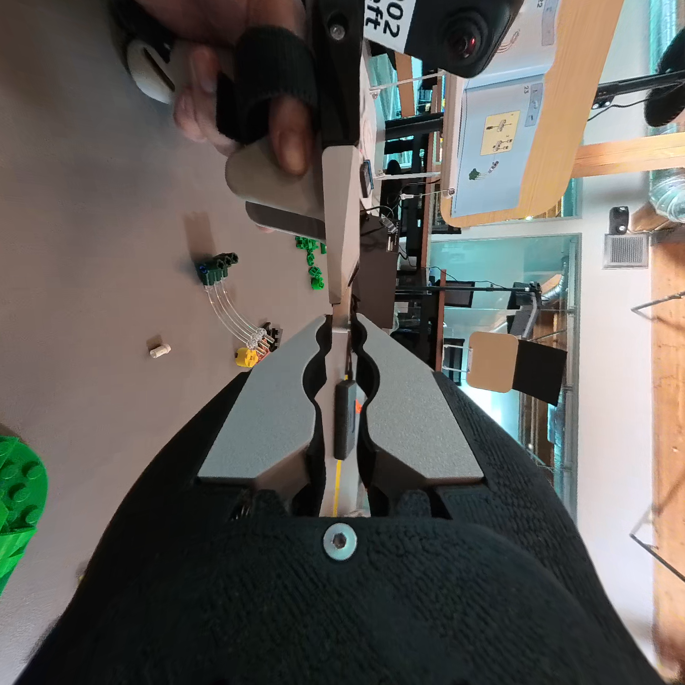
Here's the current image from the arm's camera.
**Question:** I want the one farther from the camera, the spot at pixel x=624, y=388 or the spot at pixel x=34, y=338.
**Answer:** The spot at pixel x=624, y=388

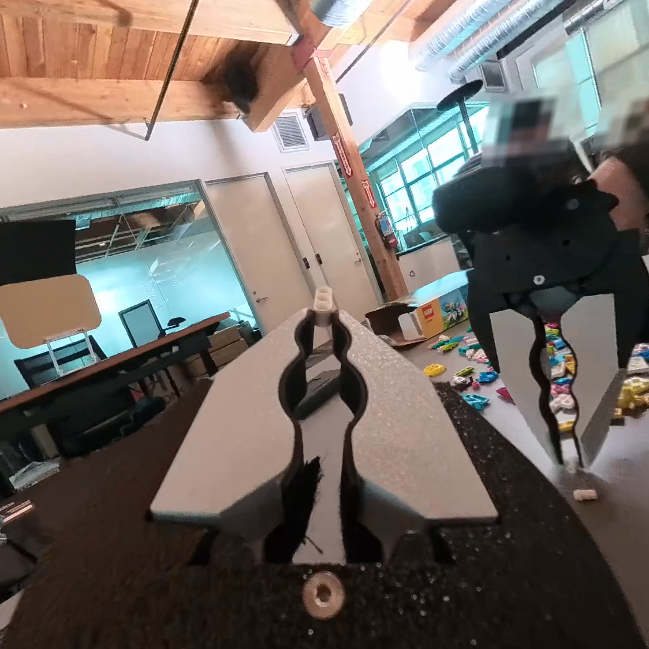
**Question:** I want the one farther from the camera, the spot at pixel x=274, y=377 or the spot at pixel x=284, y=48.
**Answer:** The spot at pixel x=284, y=48

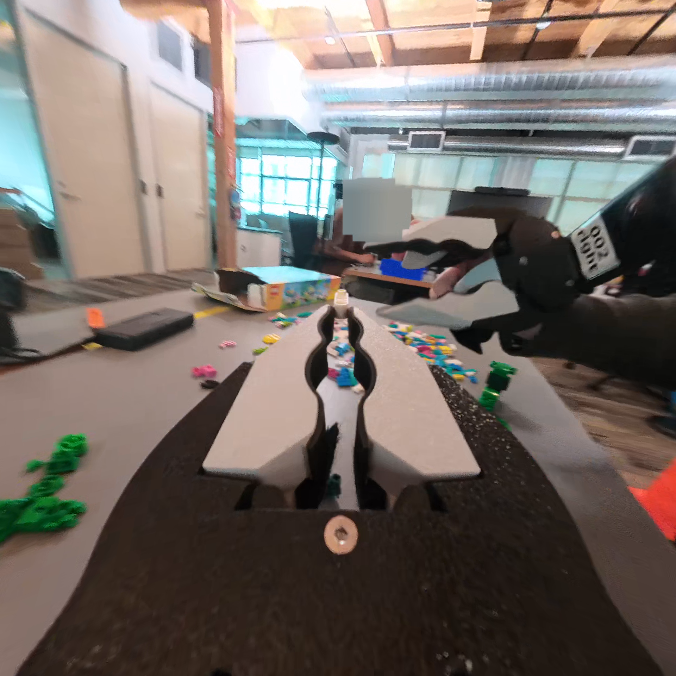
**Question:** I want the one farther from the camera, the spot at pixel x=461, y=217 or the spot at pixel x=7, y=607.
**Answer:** The spot at pixel x=461, y=217

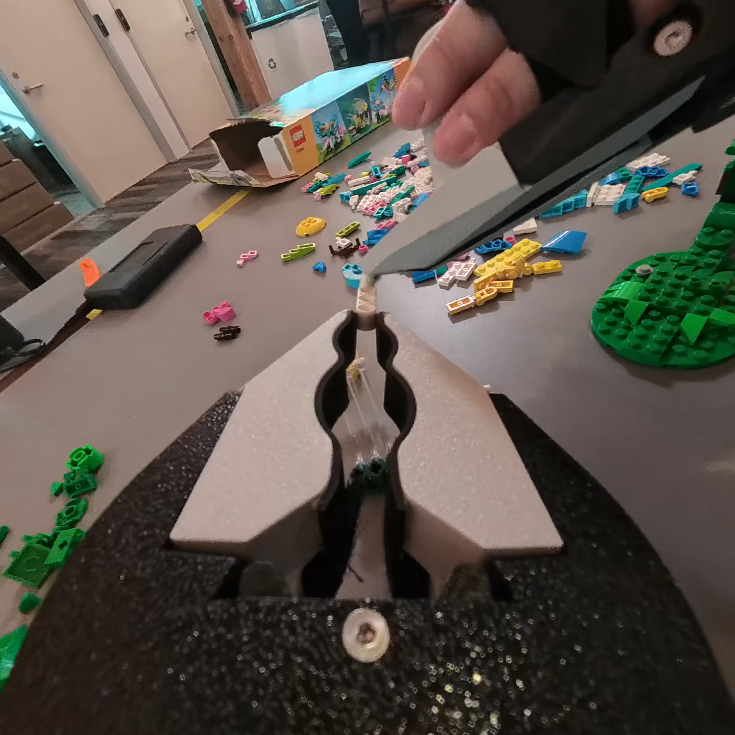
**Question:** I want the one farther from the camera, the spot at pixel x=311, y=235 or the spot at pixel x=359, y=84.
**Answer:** The spot at pixel x=359, y=84

